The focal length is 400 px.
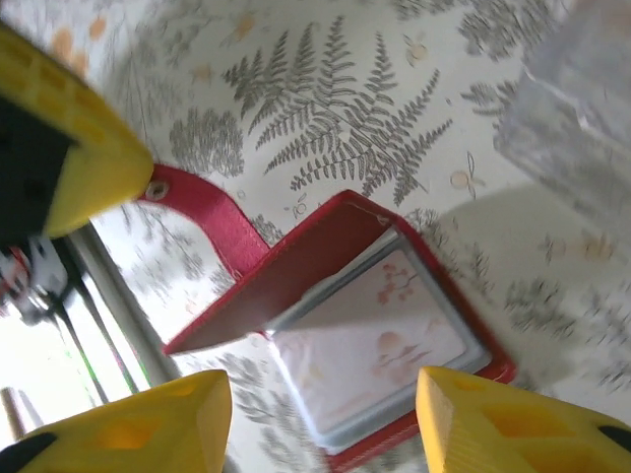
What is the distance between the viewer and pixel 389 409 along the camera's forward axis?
0.607ft

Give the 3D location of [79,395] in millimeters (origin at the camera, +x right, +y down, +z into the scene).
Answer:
(-181, 122, 303)

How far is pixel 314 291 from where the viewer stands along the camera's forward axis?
0.203 m

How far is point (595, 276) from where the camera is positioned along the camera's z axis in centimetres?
16.1

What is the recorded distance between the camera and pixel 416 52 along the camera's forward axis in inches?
8.18

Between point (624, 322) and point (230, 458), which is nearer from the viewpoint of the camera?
point (624, 322)

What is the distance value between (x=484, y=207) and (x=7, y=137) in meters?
0.179

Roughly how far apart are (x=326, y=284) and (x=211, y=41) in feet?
0.646

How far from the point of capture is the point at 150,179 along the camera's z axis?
0.154m

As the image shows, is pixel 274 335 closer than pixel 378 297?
No

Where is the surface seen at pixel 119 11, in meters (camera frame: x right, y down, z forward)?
(-0.167, -0.191, 0.335)

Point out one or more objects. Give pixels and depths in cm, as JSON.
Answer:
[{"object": "pale pinkish-white credit card", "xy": [382, 343], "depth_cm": 18.9}, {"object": "card holder", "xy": [296, 267], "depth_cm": 16.2}]

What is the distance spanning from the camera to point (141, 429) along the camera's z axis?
0.072 meters

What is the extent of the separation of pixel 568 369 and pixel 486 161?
0.318 ft

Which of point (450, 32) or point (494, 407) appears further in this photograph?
point (450, 32)

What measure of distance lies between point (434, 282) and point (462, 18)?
13.4 centimetres

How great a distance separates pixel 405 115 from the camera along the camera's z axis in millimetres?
207

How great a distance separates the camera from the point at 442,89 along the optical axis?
0.654ft
